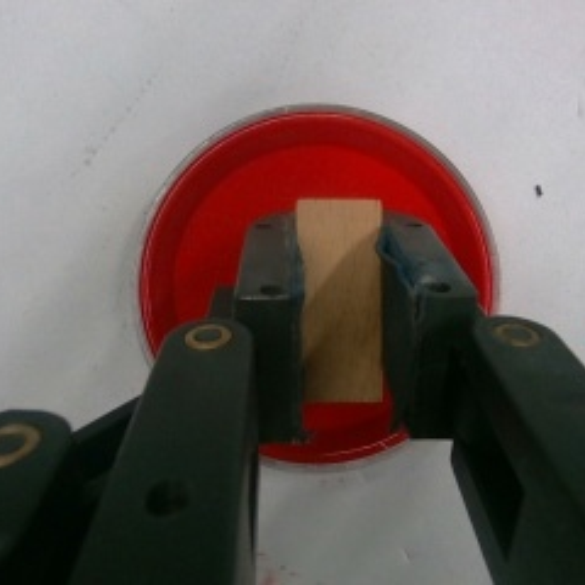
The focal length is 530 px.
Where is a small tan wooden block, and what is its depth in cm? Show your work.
Location: (337, 223)
Edges: (338, 201), (338, 400)
Apparent size = 400 - 201 = 199 px
Real size ≈ 3.8 cm
Depth = focal length * real size / apparent size = 530 * 3.8 / 199 = 10.1 cm
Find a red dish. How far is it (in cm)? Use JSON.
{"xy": [330, 152], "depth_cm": 11.7}
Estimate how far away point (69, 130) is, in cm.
13.0
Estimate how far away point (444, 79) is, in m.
0.129
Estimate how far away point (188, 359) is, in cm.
7.2
